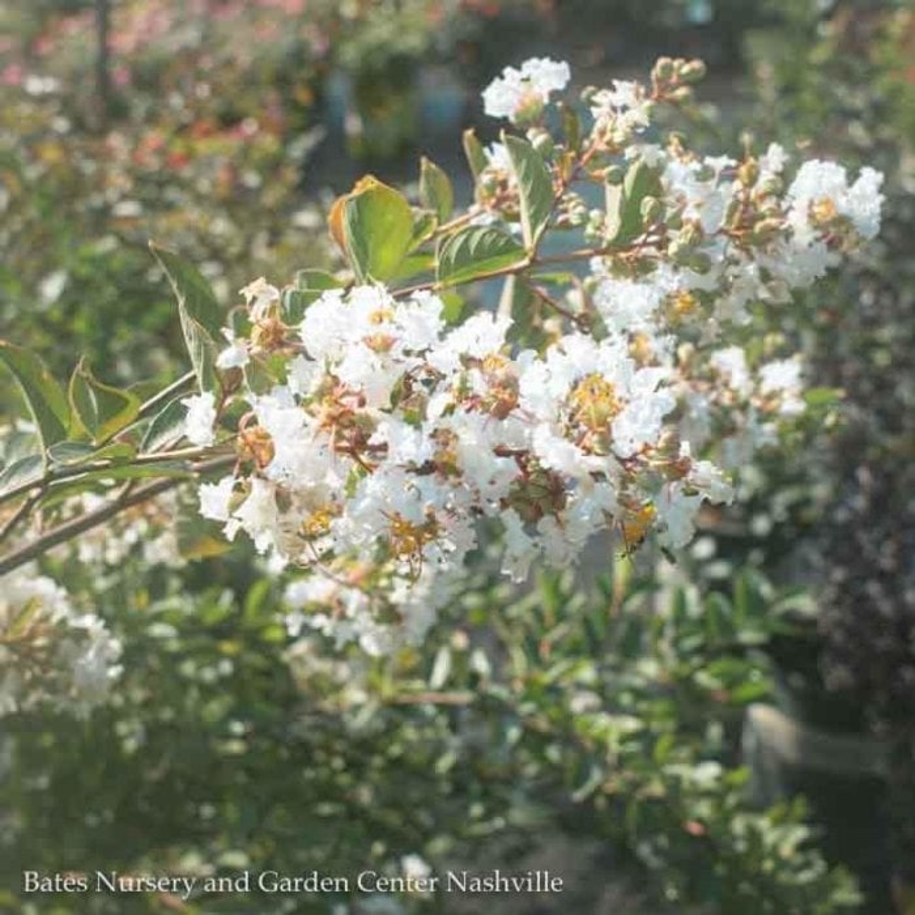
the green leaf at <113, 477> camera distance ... 27.7 in
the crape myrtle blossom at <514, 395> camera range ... 26.6 in
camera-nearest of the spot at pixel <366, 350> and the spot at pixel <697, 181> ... the spot at pixel <366, 350>
